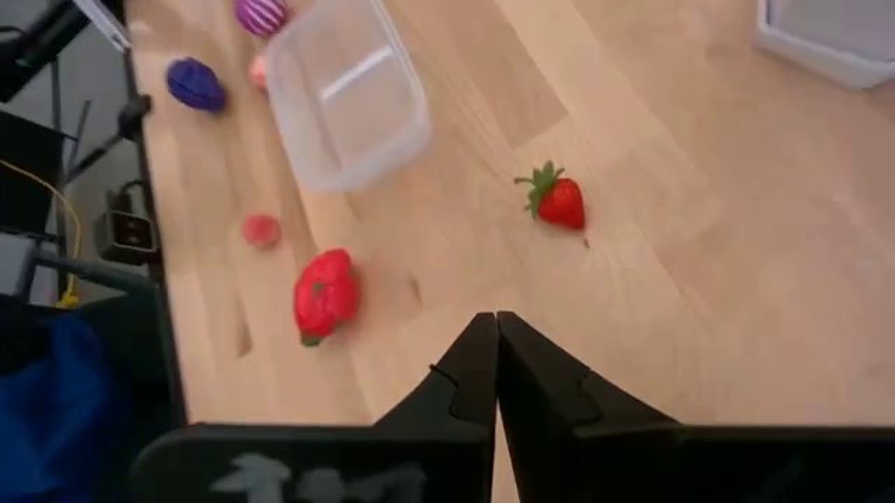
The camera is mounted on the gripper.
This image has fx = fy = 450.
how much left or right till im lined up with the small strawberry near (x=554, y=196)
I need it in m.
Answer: Best guess: 0.057 m right.
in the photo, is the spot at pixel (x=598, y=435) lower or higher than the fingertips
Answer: The spot at pixel (x=598, y=435) is lower in the photo.
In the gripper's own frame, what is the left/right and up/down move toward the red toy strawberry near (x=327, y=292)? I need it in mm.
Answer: The gripper should go 101 mm left and 89 mm down.
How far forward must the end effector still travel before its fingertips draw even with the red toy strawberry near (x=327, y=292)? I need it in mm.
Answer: Estimated 206 mm.
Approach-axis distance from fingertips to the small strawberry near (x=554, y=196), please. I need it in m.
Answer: Around 0.193 m to go.
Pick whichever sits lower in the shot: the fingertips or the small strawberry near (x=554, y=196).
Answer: In the shot, the fingertips appear lower than the small strawberry near (x=554, y=196).
